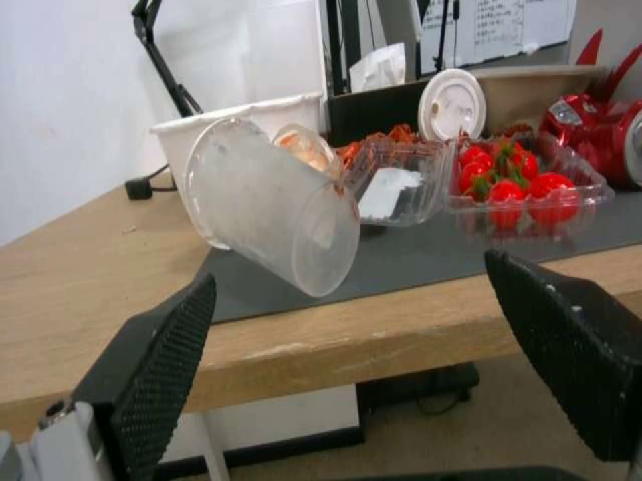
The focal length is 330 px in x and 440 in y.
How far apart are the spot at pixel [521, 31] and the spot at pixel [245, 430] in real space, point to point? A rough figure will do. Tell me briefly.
approx 2755 mm

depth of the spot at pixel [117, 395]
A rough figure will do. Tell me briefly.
66 mm.

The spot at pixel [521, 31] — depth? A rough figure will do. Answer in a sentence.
The camera is 2411 mm from the spot at pixel [521, 31].

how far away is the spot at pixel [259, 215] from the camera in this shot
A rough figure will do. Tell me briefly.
Depth: 208 mm.

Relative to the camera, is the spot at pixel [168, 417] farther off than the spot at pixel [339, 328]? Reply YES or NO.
NO

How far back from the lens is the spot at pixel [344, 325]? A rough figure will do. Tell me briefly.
About 188 mm.

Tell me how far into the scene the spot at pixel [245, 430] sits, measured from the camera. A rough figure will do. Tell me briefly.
Depth: 1012 mm.

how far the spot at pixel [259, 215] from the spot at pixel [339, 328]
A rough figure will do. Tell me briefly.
Roughly 74 mm in a straight line.

